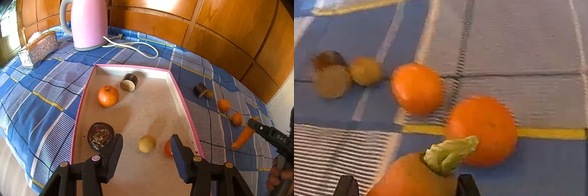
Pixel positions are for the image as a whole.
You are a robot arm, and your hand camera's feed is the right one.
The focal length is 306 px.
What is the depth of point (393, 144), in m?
0.21
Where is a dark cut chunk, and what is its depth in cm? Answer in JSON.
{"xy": [330, 75], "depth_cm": 25.1}
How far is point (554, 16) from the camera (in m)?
0.22
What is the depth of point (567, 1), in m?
0.22
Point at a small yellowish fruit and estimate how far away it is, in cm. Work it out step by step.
Pixel: (366, 71)
Endpoints: (350, 75), (382, 67)
Size in the image = sqrt((382 - 350)^2 + (75 - 67)^2) = 33 px
Actual size: about 2.7 cm
Distance = focal length * actual size / size in the image = 306 * 2.7 / 33 = 25.0 cm
